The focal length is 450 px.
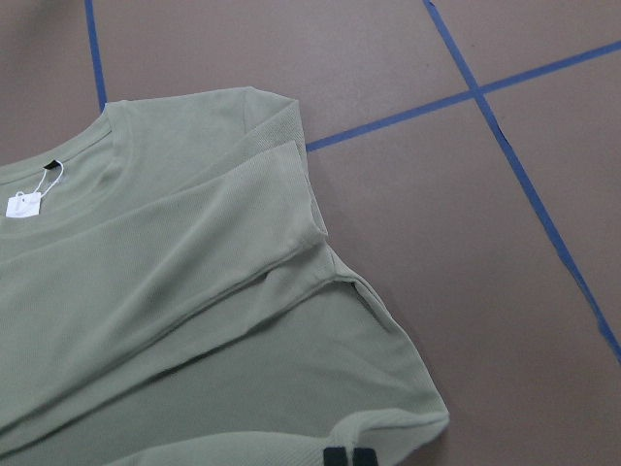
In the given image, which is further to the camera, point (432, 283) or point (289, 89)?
point (289, 89)

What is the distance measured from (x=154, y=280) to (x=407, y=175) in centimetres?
26.9

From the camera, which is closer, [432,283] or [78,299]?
[432,283]

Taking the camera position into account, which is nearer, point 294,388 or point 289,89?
point 294,388

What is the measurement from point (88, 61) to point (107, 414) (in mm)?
413

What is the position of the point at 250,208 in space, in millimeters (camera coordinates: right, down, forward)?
(-61, -24, 453)

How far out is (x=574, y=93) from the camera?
1.496ft

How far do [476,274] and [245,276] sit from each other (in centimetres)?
21.3

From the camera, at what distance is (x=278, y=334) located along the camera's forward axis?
0.402m

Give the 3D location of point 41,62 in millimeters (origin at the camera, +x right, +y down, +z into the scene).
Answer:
(-340, -212, 562)

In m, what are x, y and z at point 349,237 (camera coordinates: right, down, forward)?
(0.037, 0.006, 0.432)

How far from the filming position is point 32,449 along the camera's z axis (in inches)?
15.55

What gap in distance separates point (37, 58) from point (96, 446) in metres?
0.469

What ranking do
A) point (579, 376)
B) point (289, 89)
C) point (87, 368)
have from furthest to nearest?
point (289, 89) > point (87, 368) > point (579, 376)

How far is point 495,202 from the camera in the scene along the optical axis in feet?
1.399

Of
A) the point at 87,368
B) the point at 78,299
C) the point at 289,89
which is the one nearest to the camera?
the point at 87,368

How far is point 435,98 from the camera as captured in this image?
47.4cm

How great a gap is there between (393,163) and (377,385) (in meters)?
0.214

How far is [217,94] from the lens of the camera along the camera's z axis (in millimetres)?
510

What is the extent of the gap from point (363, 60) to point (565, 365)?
1.190 ft

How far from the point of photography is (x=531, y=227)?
0.413 metres

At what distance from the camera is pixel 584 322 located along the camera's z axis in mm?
379

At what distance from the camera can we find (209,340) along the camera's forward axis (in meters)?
0.408
